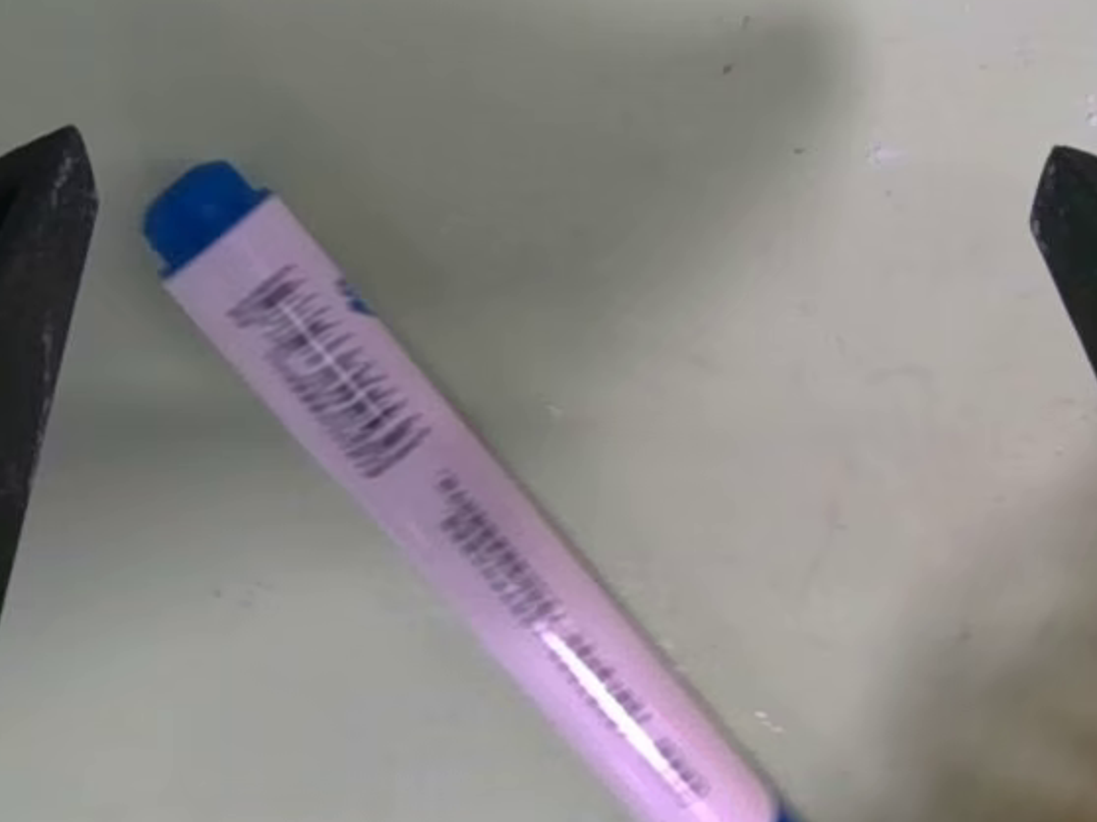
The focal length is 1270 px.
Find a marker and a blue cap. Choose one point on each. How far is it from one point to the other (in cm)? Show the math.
Marker: pixel (258, 286), depth ≈ 15.5 cm
Blue cap: pixel (213, 197), depth ≈ 15.3 cm
Offset in the image plane ≈ 1.2 cm
Depth offset = 15.5 - 15.3 = 0.2 cm
Straight-line distance = √(offset in the image plane² + depth offset²) = √(1.2² + 0.2²) = 1.2 cm
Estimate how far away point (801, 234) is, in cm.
16.1
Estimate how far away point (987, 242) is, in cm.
16.3
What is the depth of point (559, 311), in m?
0.160
